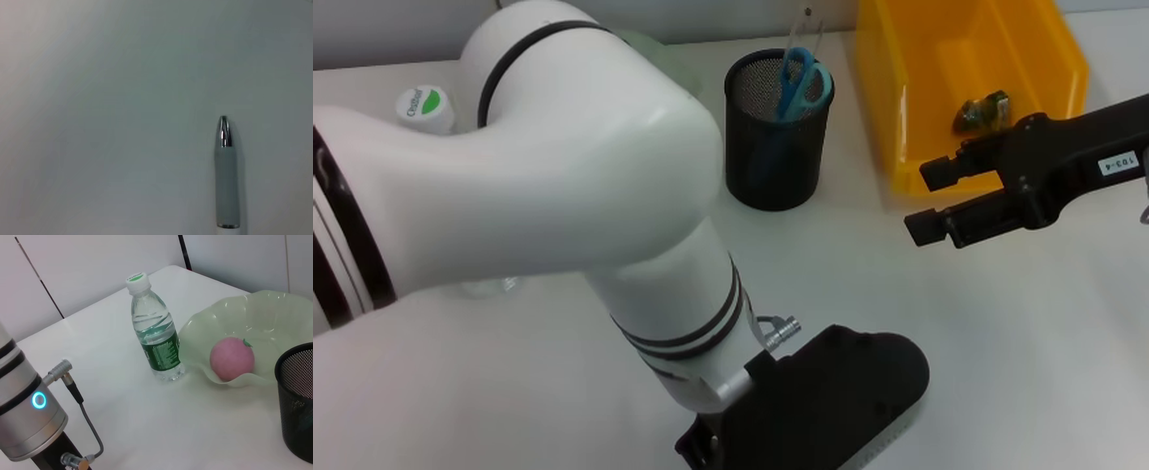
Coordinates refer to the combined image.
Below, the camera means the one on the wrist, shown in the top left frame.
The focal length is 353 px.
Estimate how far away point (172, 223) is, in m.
0.193
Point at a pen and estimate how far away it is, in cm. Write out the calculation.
Pixel: (226, 174)
Edges: (215, 172), (237, 171)
Apparent span = √((237 - 215)² + (172 - 171)²) = 22 px
Actual span ≈ 1.1 cm
Depth = focal length · actual span / apparent span = 353 · 1.1 / 22 = 17.7 cm
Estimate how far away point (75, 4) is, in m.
0.217
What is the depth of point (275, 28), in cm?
19.2
